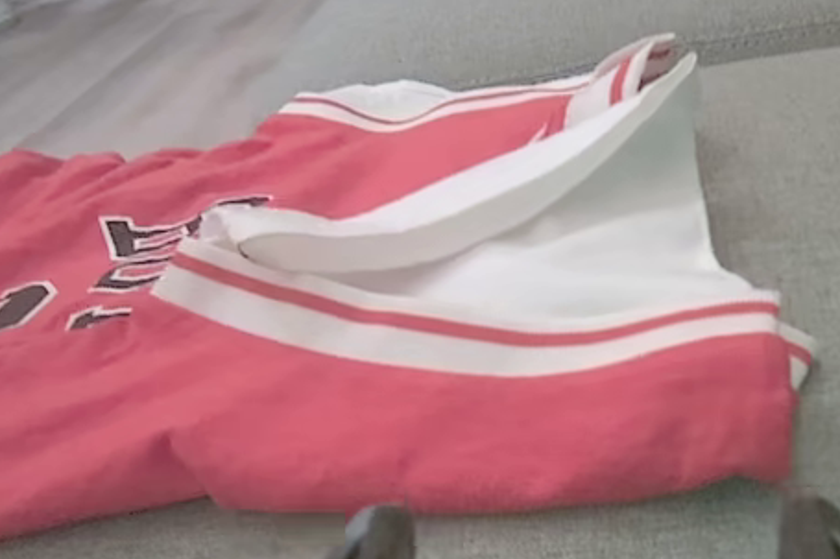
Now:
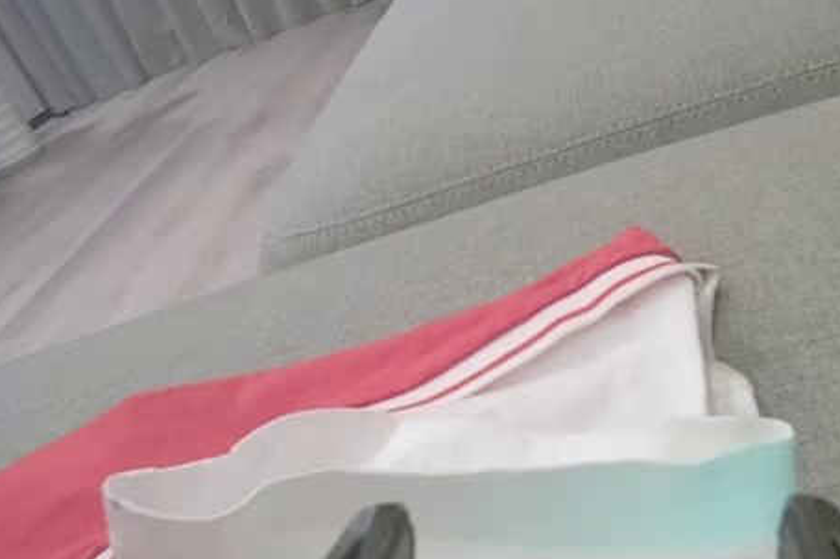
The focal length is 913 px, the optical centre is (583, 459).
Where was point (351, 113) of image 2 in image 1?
[354, 8]
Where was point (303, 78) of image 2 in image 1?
out of view
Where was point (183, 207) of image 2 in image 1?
[160, 95]
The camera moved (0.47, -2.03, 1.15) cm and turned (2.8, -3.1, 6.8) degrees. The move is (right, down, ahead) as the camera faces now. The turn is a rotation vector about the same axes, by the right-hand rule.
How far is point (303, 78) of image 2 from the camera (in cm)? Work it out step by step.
In image 1: out of view, so can't triangulate
Depth by eye ≈ 259.3 cm
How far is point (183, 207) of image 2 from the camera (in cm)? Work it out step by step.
In image 1: (160, 95)
Lens distortion: small
With the camera's turn undone = (160, 95) rotated by (-2.8, 3.1, -6.8) degrees = (189, 201)
Shift in x = 189 - 183 = 6 px, too small to triangulate
Depth by eye ≈ 195.6 cm
